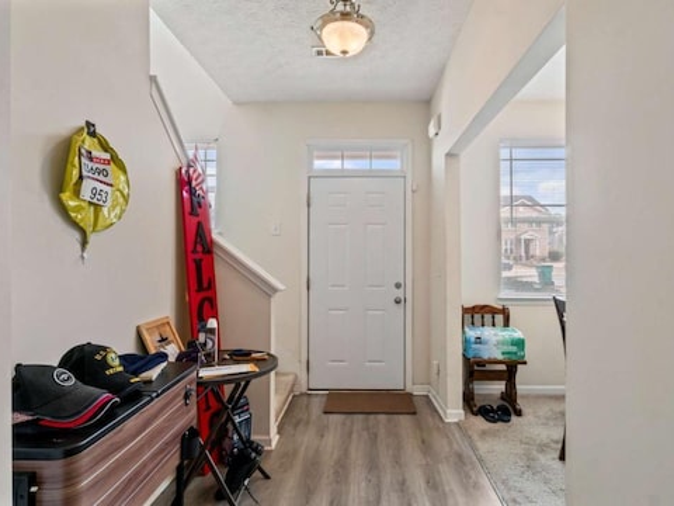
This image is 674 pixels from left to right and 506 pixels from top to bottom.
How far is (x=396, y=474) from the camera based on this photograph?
253 centimetres

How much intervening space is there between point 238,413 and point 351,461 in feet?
2.57

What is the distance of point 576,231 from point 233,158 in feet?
11.4

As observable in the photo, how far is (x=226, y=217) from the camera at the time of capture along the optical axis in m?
4.19

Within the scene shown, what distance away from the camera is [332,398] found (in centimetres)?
392

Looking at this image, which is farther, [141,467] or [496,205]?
[496,205]

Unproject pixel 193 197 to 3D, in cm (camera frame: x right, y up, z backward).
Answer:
(-90, 35, -274)

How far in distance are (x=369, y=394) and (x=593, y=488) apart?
2.95 meters

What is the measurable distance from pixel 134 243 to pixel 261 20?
1656 mm

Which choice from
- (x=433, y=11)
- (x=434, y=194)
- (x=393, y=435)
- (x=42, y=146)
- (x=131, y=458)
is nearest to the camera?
(x=131, y=458)

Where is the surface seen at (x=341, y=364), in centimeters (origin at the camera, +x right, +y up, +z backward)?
(6, -109, -414)

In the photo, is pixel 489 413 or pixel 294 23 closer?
pixel 294 23

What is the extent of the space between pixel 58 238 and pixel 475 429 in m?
2.91

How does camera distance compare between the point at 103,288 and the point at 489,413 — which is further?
the point at 489,413

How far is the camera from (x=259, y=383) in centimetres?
291

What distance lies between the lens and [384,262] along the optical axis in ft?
13.5

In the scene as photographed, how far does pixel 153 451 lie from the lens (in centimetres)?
148

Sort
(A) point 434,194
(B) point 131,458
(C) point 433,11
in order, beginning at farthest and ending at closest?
(A) point 434,194 > (C) point 433,11 > (B) point 131,458

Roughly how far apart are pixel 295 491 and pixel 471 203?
285 centimetres

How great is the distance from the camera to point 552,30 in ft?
4.89

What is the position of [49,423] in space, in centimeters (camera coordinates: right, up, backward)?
(-76, -45, -118)

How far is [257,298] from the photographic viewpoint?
114 inches

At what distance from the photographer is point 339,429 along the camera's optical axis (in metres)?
3.22
